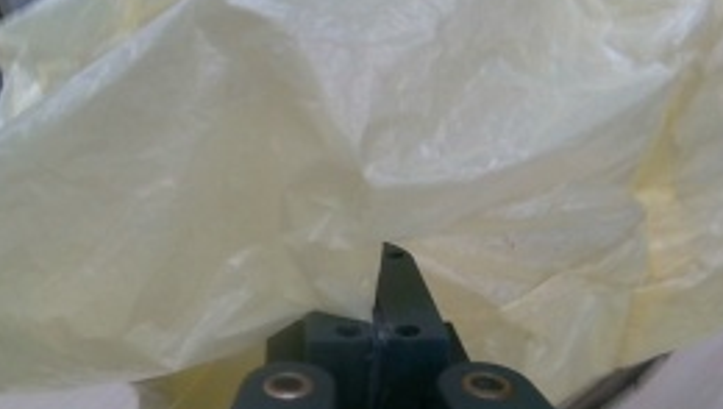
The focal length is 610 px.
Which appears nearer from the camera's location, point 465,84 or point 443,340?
point 443,340

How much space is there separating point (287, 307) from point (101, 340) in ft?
0.111

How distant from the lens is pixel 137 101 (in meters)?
0.098

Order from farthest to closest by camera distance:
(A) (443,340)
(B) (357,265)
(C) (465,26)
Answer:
(C) (465,26) → (B) (357,265) → (A) (443,340)

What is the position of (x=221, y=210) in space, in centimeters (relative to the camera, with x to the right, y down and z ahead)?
(-2.4, 0.1, 10.3)

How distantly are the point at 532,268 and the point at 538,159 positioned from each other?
0.082ft

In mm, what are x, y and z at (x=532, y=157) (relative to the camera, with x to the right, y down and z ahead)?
(32, -9, 119)

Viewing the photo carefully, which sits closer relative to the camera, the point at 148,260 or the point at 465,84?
the point at 148,260

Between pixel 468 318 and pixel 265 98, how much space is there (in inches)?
2.41

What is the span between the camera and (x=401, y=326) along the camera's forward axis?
0.276 feet

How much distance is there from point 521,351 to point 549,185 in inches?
1.43

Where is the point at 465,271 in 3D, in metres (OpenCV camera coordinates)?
(0.021, 0.014, 0.125)

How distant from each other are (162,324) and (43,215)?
2.8 cm

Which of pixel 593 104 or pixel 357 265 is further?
pixel 593 104

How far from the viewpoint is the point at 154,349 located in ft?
0.329

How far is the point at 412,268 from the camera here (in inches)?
4.29

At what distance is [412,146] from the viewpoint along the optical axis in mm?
111

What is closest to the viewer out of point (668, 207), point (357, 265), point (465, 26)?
point (357, 265)

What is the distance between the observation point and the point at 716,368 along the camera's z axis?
1.482ft

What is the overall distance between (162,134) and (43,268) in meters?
0.031

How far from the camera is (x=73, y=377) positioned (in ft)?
0.336

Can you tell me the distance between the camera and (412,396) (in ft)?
0.266

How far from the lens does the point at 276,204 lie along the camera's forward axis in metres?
0.105
